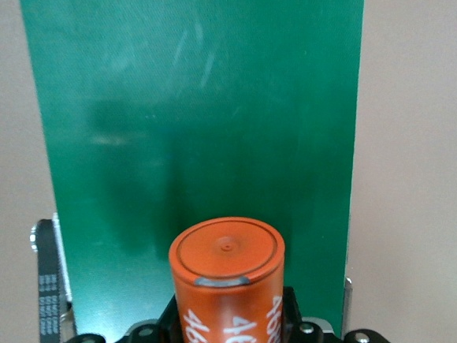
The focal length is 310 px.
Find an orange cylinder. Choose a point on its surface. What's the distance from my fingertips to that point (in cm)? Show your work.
Where the fingertips would meet: at (235, 303), depth ≈ 16.4 cm
Orange cylinder: at (226, 261), depth ≈ 11.7 cm
Ahead = object depth − fingertip depth = 11.7 − 16.4 = -4.7 cm
Right of the fingertips ≈ 0.0 cm
Down from the fingertips ≈ -3.4 cm
Straight-line distance = √(ahead² + right² + down²) = √((-4.7)² + 0.0² + (-3.4)²) = 5.8 cm
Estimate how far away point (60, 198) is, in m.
0.14
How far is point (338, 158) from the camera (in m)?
0.16
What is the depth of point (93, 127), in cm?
13.7
